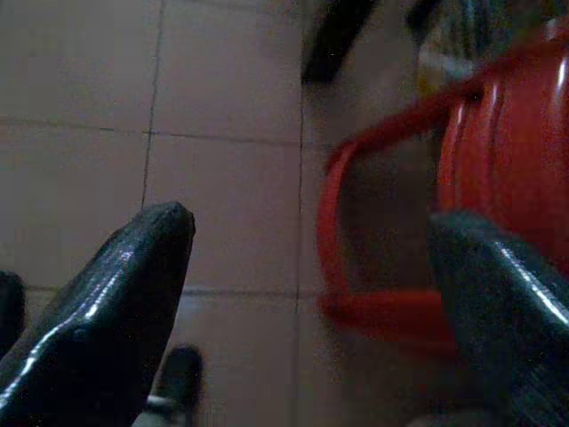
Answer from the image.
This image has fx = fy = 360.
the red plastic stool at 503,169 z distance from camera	26.2 cm
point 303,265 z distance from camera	67.7 cm
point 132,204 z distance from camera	65.7 cm
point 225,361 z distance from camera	62.7 cm
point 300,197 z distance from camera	70.5 cm
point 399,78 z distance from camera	79.9 cm
